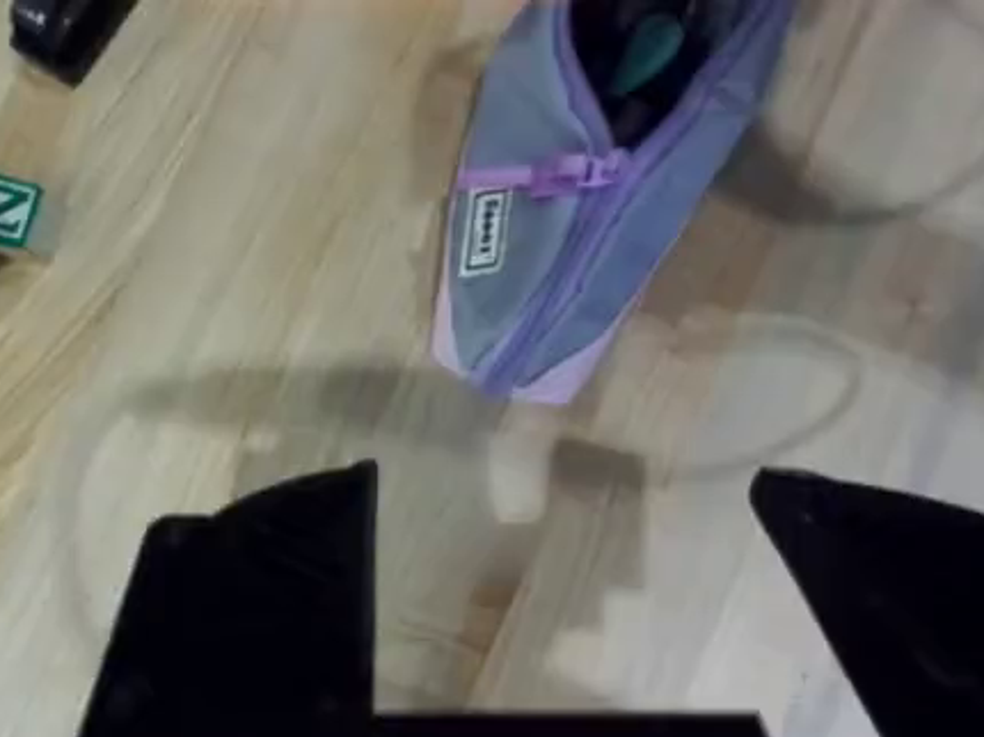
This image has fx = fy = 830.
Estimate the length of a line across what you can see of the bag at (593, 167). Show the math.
Real span ≈ 10.2 cm
Edge pixels: (479, 96), (685, 225)
Apparent span = √((685 − 479)² + (225 − 96)²) = 243 px
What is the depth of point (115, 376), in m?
0.390
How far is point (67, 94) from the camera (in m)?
0.399
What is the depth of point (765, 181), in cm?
40.4
